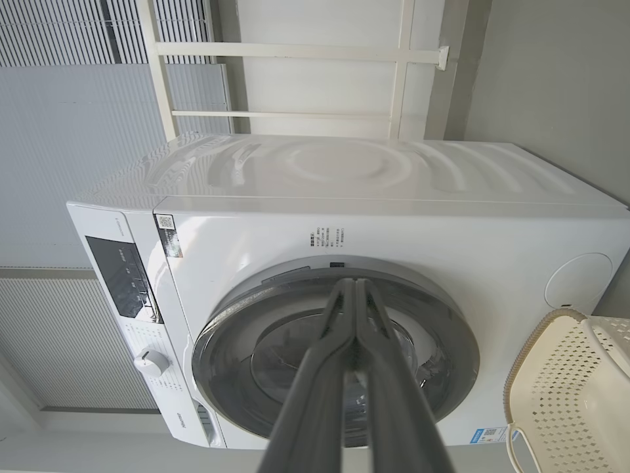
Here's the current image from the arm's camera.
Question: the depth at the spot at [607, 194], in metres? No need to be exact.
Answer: I'd estimate 0.46 metres.

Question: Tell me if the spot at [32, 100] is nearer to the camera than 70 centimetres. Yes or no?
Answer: no

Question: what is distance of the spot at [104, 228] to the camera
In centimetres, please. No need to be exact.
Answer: It's 44 centimetres away.

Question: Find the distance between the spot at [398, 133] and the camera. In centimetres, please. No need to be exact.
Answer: Looks like 113 centimetres.

